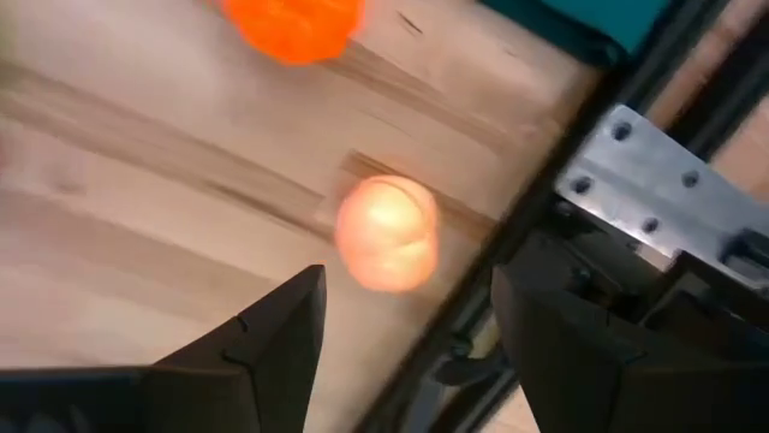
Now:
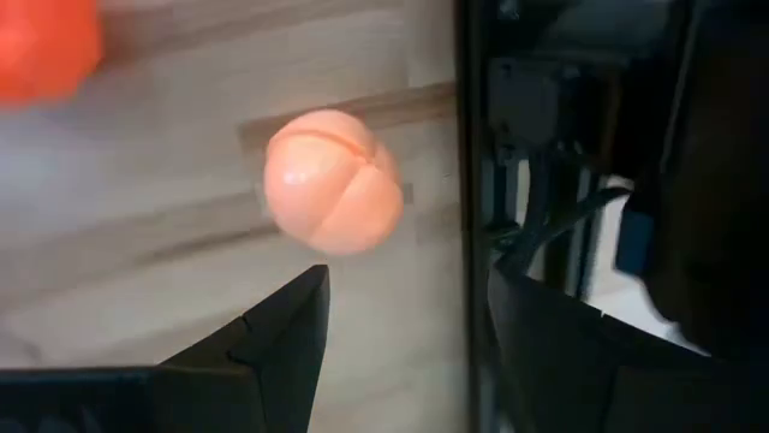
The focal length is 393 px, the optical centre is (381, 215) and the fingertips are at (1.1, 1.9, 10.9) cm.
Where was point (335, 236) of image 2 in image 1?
[374, 271]
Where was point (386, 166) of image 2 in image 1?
[434, 247]
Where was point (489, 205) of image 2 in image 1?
[464, 319]
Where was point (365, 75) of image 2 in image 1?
[452, 179]
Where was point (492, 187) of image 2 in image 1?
[474, 307]
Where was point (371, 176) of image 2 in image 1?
[426, 248]
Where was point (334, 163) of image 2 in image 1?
[408, 224]
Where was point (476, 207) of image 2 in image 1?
[453, 315]
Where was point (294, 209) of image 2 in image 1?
[360, 236]
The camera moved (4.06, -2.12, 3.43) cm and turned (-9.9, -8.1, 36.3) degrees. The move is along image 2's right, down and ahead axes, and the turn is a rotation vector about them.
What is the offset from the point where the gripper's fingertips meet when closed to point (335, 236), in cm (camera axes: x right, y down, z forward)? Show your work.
In image 1: (374, 271)
Lens distortion: small
With the camera's turn undone = (374, 271) rotated by (9.9, 8.1, -36.3) degrees = (440, 183)
Parallax in x = 440 − 335 = 105 px
Pixels from centre = 440 − 381 = 59 px
Depth = (focal length × move right − pixels from centre × move ahead) / parallax = (393 × 4.06 − 59 × 3.43) / 105 = (1595.58 − 202.37) / 105 = 1393.21 / 105 = 13.3 cm
Right of the camera = (x − centre x) × depth / focal length = (335 − 381) × 13.3 / 393 = -1.6 cm
Down from the camera = (y − centre y) × depth / focal length = (236 − 215) × 13.3 / 393 = 0.7 cm
From the fingertips = (right, down, depth) − fingertips = (-1.6, 0.7, 13.3) − (1.1, 1.9, 10.9) = (-2.7, -1.2, 2.4) cm
Between the fingers? no
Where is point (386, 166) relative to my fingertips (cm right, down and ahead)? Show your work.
In image 1: (434, 247)
Lens distortion: small
With the camera's turn undone = (434, 247) rotated by (9.9, 8.1, -36.3) degrees = (477, 127)
Parallax in x = 477 − 386 = 91 px
Pixels from centre = 477 − 381 = 96 px
Depth = (focal length × move right − pixels from centre × move ahead) / parallax = (393 × 4.06 − 96 × 3.43) / 91 = (1595.58 − 329.28) / 91 = 1266.3 / 91 = 13.9 cm
Right of the camera = (x − centre x) × depth / focal length = (386 − 381) × 13.9 / 393 = 0.2 cm
Down from the camera = (y − centre y) × depth / focal length = (166 − 215) × 13.9 / 393 = -1.7 cm
From the fingertips = (right, down, depth) − fingertips = (0.2, -1.7, 13.9) − (1.1, 1.9, 10.9) = (-0.9, -3.6, 3.0) cm
Between the fingers? no
